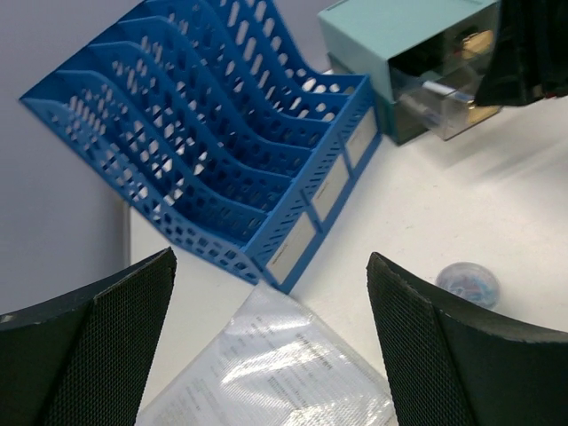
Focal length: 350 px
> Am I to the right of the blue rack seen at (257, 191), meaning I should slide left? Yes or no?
Yes
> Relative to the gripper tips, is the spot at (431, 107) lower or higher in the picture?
Higher
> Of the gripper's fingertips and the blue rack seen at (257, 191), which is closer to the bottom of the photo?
The gripper's fingertips
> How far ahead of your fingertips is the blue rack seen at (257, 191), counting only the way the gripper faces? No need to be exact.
Approximately 26 centimetres
